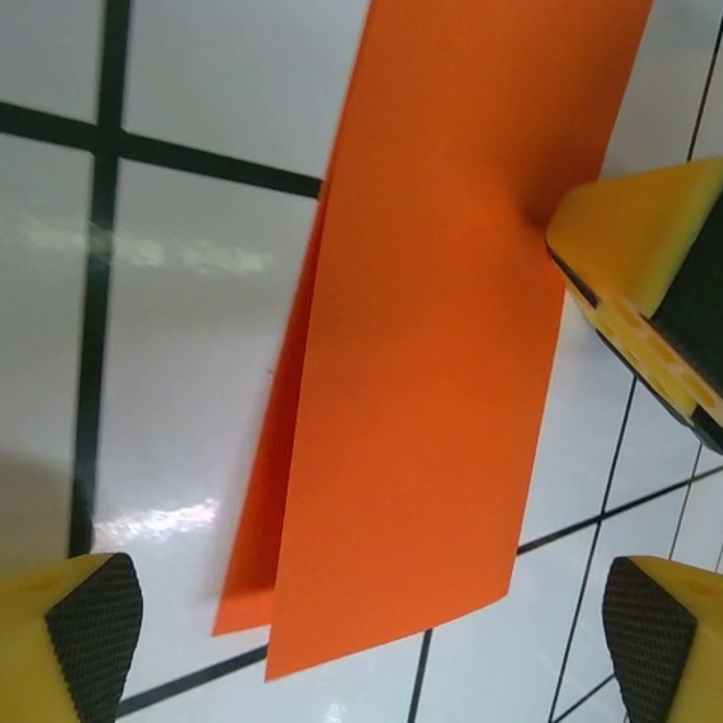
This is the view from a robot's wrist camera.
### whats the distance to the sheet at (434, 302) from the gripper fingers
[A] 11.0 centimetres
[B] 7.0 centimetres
[B]

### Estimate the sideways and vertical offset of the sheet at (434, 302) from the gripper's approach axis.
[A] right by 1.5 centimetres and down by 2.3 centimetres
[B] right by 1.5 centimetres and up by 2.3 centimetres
[B]

